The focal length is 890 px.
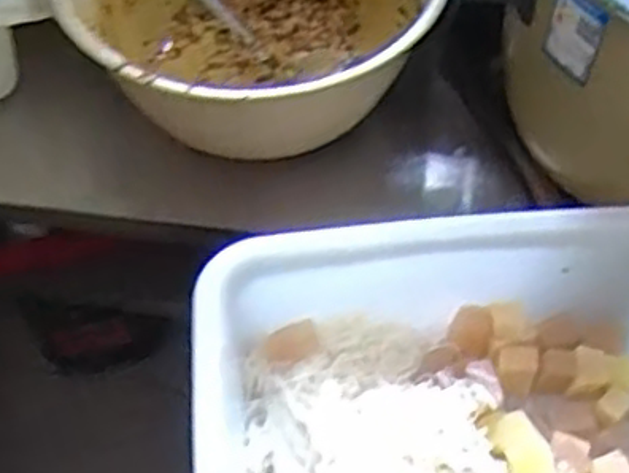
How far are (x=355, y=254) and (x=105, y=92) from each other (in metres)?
0.32

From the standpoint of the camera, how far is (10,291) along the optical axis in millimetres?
1216

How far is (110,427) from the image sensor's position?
2.11 metres

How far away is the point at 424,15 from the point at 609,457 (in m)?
0.34

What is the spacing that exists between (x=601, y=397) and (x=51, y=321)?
3.035 feet

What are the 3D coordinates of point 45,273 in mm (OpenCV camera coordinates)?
(-340, 47, 1110)

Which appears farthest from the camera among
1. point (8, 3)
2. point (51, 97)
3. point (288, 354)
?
point (51, 97)

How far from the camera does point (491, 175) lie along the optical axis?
88.6cm

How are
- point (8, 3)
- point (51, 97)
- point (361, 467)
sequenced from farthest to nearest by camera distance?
point (51, 97)
point (8, 3)
point (361, 467)

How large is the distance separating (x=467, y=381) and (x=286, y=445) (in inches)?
5.08

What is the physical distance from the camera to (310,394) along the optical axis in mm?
603

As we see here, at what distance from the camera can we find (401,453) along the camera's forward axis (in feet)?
1.88

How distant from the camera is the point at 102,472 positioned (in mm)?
2132

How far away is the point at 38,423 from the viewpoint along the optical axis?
6.830 ft

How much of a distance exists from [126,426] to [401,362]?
159.9cm

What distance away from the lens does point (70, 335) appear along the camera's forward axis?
1403mm

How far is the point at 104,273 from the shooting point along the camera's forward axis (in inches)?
42.29

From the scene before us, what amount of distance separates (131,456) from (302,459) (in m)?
1.65

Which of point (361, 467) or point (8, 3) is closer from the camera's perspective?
point (361, 467)

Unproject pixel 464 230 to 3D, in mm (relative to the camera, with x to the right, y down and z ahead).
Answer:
(99, -4, 594)

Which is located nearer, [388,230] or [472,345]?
[388,230]

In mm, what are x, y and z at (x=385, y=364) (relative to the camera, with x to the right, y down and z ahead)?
(50, 91, 638)

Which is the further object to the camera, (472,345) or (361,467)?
(472,345)
